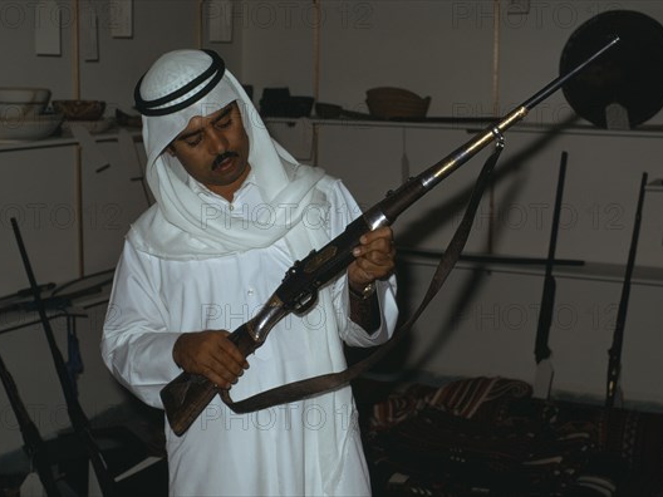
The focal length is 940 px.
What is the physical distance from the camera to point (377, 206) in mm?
1687

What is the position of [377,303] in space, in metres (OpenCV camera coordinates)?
(0.08, 0.10, 1.74)

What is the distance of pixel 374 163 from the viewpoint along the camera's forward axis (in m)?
4.46

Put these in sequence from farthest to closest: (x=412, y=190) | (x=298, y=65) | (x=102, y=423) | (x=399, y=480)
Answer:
(x=298, y=65) > (x=102, y=423) > (x=399, y=480) > (x=412, y=190)

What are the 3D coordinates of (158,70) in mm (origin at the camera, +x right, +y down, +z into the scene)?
(-328, -337, 1790)

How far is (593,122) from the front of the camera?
406 centimetres

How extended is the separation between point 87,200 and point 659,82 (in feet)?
7.86

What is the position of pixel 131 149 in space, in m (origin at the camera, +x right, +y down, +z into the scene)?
(-0.80, -0.40, 3.78)

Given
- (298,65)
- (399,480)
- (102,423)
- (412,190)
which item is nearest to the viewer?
(412,190)

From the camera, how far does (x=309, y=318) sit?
5.90 ft

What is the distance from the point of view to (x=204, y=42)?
457 centimetres

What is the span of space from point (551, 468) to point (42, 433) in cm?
187

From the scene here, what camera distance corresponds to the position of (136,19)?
13.5 feet

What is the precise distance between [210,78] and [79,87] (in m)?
2.18

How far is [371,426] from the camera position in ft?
11.7

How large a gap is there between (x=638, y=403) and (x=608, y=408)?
61 cm

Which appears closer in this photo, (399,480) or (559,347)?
(399,480)

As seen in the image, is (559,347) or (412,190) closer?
(412,190)

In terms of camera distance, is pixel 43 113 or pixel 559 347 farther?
pixel 559 347

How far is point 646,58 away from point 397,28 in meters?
1.14

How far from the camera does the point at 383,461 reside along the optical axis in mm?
3279

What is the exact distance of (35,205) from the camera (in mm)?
3421

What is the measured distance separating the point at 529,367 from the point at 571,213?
72 centimetres
